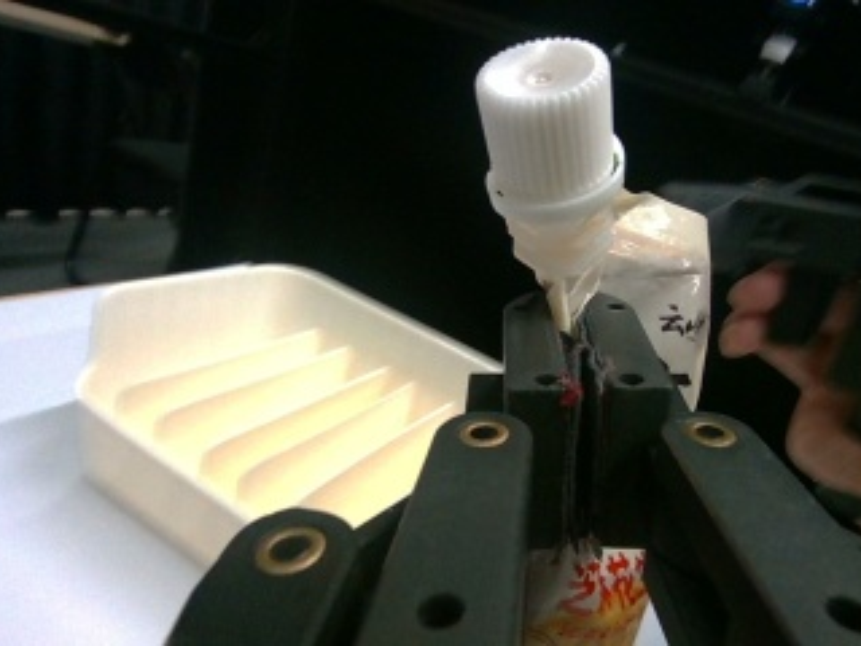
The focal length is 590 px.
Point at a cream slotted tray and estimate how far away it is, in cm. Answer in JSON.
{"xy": [267, 394], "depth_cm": 29.8}
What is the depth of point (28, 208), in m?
1.88
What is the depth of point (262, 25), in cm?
121.8
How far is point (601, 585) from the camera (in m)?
0.09
